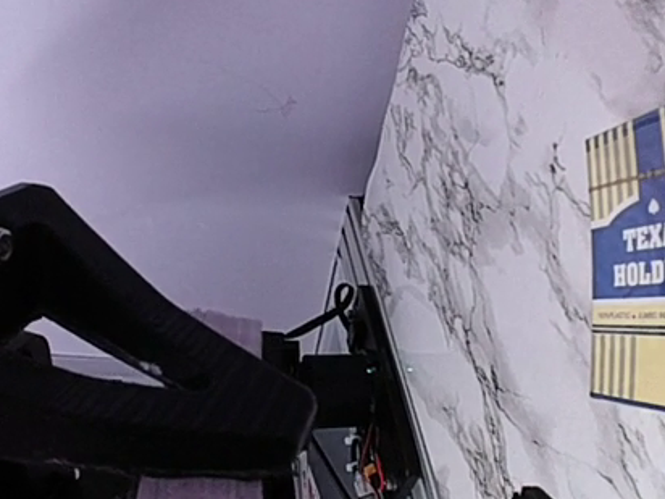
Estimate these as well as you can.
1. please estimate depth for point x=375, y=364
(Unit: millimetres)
448 mm
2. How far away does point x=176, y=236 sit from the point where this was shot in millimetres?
609 mm
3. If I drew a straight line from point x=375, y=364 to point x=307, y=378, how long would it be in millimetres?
58 mm
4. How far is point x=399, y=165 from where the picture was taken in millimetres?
445 mm
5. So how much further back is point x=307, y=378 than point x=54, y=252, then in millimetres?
333 mm
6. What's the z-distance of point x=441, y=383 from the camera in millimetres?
344 mm
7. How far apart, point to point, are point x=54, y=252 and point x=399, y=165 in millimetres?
370 mm
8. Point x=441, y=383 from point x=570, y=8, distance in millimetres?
234 mm
